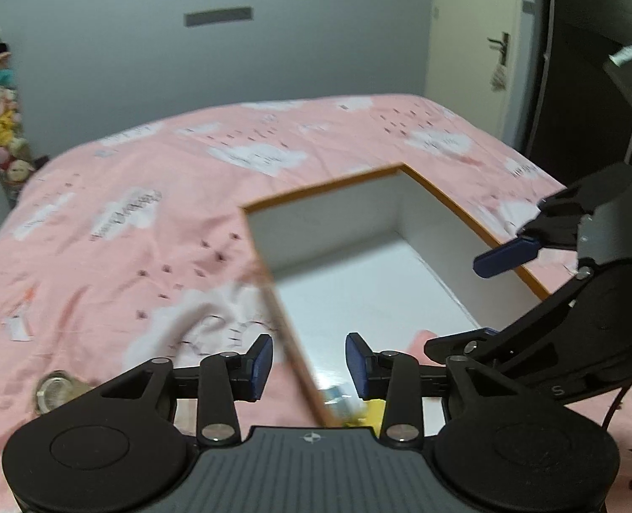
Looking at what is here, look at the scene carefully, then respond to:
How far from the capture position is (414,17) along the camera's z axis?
6.149 ft

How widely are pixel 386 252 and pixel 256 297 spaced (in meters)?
0.186

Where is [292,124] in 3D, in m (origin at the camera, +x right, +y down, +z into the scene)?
(-0.074, -0.429, 0.956)

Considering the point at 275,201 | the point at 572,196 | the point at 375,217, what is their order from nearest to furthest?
the point at 572,196, the point at 275,201, the point at 375,217

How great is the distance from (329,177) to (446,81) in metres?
2.141

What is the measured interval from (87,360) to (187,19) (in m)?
1.985

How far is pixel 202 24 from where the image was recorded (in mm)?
1443

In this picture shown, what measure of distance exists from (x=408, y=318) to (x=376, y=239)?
140 millimetres

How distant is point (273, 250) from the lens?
389mm

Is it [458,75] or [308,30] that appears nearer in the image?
[308,30]

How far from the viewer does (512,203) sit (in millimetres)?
485

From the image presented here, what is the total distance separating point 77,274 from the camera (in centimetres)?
41.1

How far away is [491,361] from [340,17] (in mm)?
2365

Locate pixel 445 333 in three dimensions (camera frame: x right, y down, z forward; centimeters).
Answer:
(14.9, 8.7, 33.0)

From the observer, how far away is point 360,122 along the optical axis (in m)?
0.971

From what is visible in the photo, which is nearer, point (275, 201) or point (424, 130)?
point (275, 201)

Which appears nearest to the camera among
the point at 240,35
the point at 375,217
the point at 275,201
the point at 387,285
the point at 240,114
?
the point at 275,201

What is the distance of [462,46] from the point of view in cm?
178.5

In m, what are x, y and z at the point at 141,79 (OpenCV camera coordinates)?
(-1.067, -1.105, 1.481)

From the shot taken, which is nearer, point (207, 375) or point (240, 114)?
point (207, 375)

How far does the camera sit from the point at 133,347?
30.3 centimetres

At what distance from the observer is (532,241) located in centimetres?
15.7

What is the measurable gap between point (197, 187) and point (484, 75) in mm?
2205
